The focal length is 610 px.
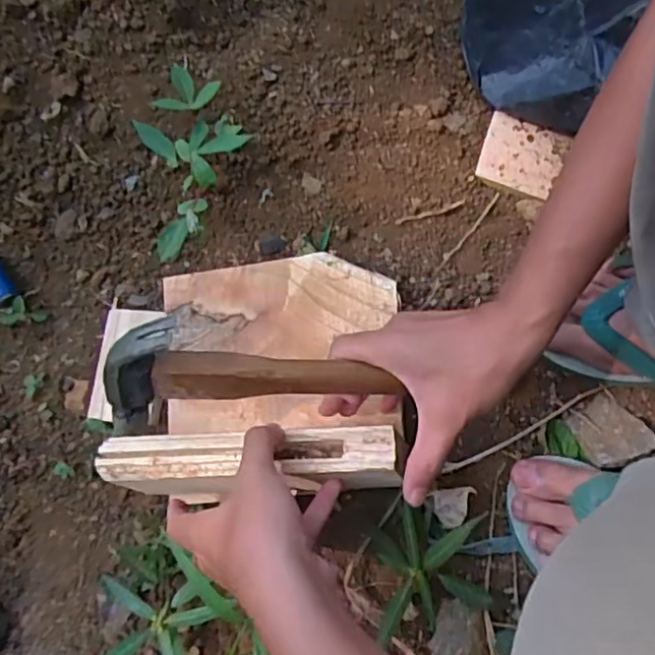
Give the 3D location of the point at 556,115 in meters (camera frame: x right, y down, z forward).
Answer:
(0.201, -0.186, 0.515)

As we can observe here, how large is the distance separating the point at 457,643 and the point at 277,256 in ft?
1.120

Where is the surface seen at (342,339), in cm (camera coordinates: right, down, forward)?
(1.1, 0.8, 42.4)

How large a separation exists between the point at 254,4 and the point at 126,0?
0.120 metres

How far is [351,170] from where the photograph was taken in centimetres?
56.2

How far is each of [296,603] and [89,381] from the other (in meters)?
0.348

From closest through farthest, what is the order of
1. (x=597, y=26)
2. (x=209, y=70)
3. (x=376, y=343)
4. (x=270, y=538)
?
1. (x=270, y=538)
2. (x=376, y=343)
3. (x=597, y=26)
4. (x=209, y=70)

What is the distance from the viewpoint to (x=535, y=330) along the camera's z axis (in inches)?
14.72

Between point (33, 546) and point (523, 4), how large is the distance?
634 millimetres

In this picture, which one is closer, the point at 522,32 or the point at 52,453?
the point at 522,32

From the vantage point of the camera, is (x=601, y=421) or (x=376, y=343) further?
(x=601, y=421)

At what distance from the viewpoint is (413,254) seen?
0.558 m

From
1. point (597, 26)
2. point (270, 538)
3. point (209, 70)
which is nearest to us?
point (270, 538)

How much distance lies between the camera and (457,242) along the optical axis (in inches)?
22.04

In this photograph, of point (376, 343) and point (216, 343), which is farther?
point (216, 343)

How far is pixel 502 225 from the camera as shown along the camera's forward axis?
1.851 feet

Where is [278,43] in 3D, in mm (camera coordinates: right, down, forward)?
(-46, -267, 558)

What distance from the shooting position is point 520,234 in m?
0.565

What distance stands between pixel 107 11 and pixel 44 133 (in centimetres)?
13.5

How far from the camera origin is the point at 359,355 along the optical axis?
1.351 ft

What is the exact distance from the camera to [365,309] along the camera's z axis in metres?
0.519

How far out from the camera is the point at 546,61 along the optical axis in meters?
0.518

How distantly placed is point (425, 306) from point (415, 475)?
190 mm
